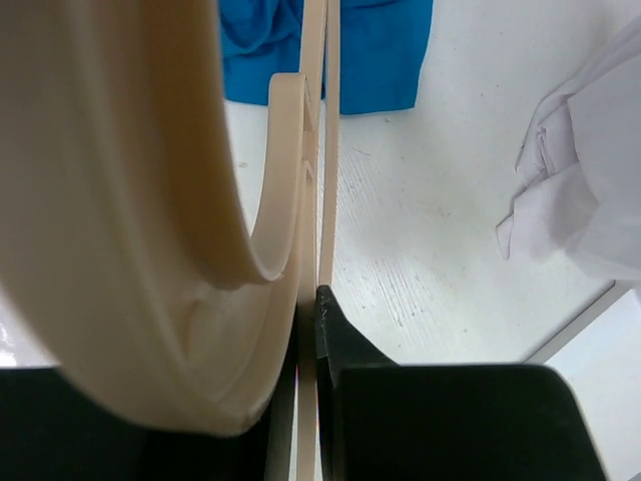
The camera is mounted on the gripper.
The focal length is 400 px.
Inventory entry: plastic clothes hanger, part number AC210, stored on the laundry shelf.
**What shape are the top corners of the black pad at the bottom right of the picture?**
They are rounded.

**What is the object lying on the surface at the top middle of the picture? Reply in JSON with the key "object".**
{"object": "blue cloth"}

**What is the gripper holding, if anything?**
A beige plastic hanger

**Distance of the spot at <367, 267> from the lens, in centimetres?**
33.3cm

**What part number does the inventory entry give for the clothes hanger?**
AC210

